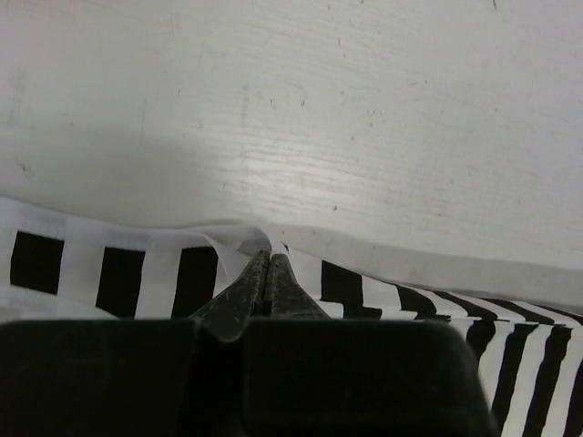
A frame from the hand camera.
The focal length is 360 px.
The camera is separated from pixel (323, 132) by twenty centimetres.
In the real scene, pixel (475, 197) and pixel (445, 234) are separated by three centimetres, point to point.
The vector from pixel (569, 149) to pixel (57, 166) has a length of thirty-two centimetres.
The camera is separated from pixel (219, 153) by nineteen centimetres.
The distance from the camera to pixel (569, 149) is twenty-five centimetres.
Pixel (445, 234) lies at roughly twenty-three centimetres from the camera.
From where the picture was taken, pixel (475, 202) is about twenty-three centimetres away.
